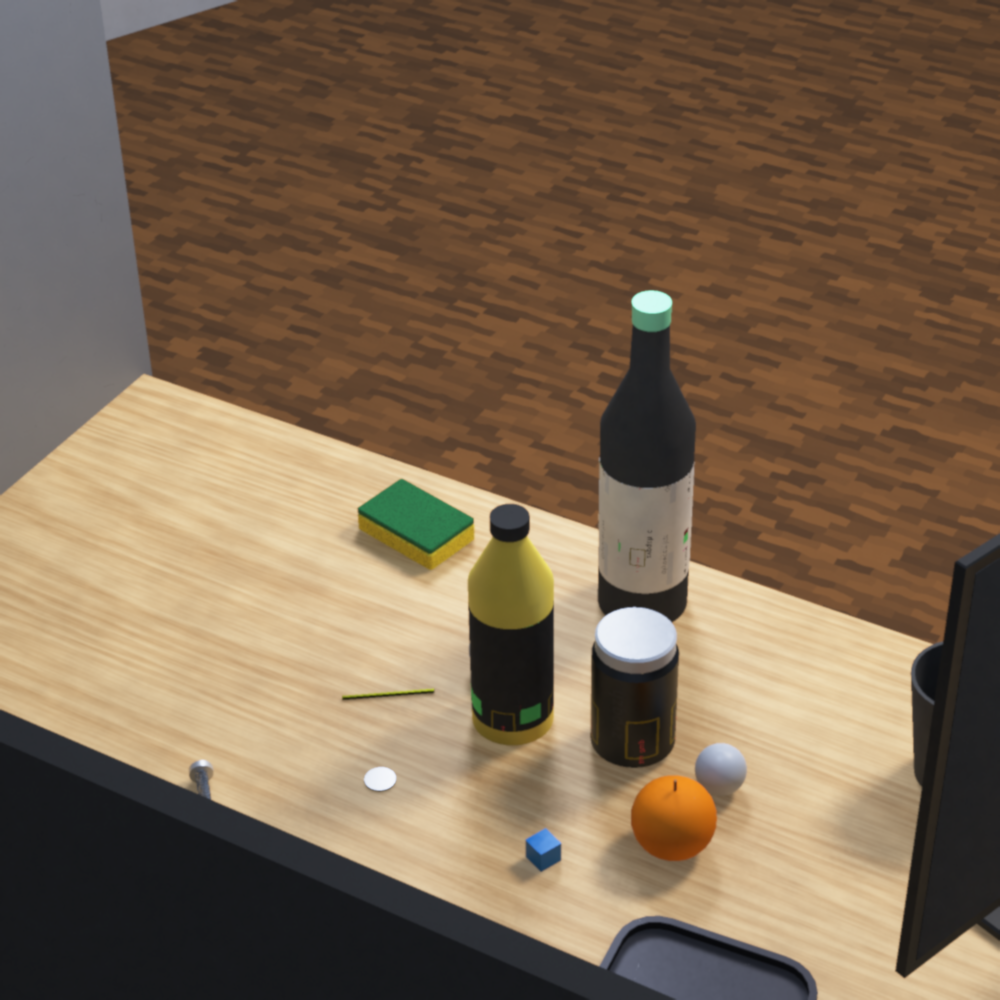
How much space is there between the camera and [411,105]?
160.60 inches

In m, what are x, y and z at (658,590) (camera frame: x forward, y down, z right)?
(1.835, 0.074, 0.130)

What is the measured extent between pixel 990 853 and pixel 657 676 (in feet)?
1.13

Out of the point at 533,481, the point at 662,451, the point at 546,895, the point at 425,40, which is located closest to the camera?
the point at 546,895

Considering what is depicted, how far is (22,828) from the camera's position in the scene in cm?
125.4

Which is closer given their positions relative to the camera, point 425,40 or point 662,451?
point 662,451

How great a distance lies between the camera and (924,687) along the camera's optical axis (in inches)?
66.93

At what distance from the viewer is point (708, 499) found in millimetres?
3169

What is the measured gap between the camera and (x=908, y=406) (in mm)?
3335

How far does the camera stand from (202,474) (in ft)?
6.67

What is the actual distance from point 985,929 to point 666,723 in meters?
0.28

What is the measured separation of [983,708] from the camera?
1.29 m

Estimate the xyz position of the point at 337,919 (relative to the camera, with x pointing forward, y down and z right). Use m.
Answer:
(1.143, 0.215, -0.083)

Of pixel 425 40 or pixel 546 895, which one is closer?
pixel 546 895

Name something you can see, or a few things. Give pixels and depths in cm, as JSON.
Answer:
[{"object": "bolt", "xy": [201, 776], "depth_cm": 171.6}, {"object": "bottle", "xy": [511, 633], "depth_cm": 168.2}]

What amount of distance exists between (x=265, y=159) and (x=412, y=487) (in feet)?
6.81

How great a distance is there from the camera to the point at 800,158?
153.87 inches

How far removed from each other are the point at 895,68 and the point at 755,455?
1.23 meters
